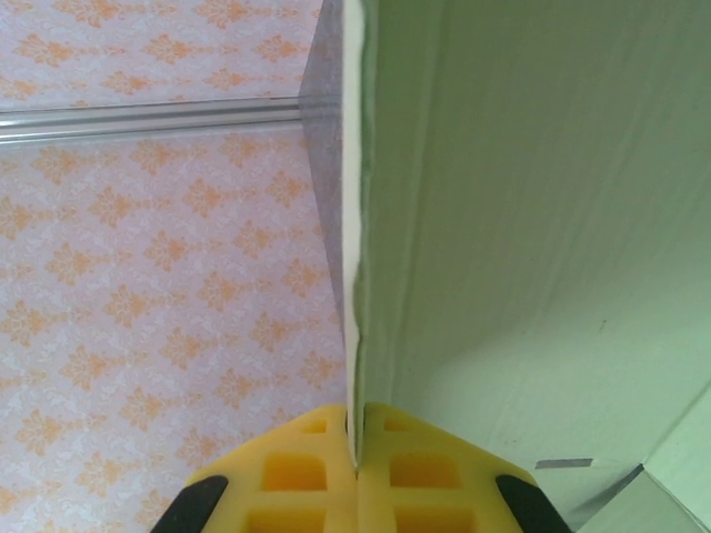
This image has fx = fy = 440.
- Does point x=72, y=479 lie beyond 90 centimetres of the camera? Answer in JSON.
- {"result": false}
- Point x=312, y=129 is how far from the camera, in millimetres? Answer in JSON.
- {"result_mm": 569}
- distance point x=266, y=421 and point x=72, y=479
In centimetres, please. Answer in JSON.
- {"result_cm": 25.3}
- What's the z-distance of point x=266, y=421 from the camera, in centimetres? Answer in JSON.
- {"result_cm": 63.4}
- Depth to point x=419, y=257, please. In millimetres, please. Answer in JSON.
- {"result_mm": 84}
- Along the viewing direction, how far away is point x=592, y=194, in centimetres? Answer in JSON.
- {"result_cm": 7.9}
